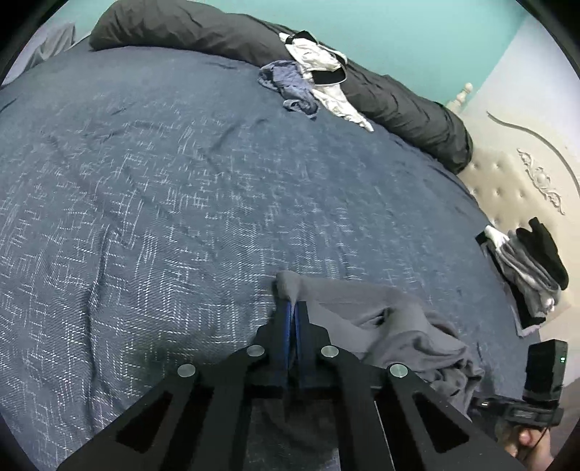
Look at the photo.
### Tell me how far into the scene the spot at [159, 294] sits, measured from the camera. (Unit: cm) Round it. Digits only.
11

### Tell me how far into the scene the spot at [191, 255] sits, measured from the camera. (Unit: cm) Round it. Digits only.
13

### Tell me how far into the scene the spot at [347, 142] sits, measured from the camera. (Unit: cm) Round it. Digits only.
41

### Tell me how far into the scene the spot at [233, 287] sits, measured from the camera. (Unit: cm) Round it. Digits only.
13

